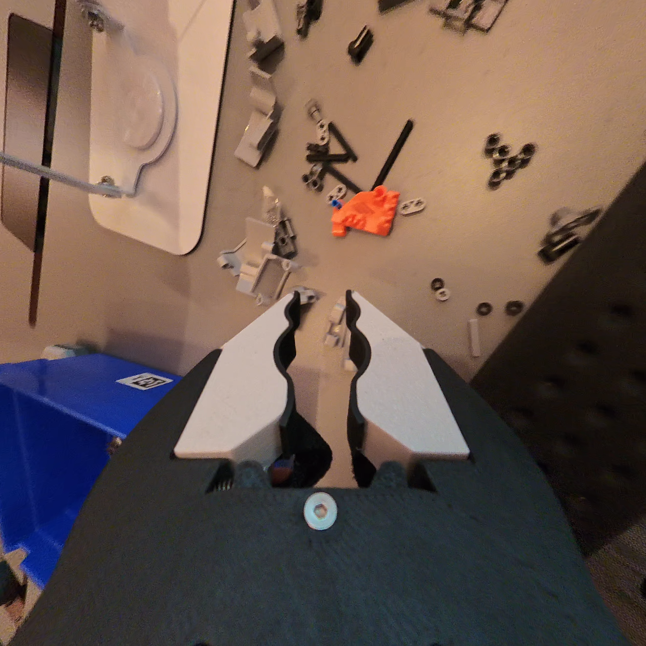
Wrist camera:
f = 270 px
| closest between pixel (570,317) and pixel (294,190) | pixel (570,317) |
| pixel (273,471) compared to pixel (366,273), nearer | pixel (273,471) |
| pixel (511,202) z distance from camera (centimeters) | 15.3 |
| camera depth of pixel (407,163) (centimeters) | 17.2 |
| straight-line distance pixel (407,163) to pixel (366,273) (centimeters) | 7.3 |
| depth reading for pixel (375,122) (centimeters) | 17.6 |
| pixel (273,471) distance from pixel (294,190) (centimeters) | 18.9 |
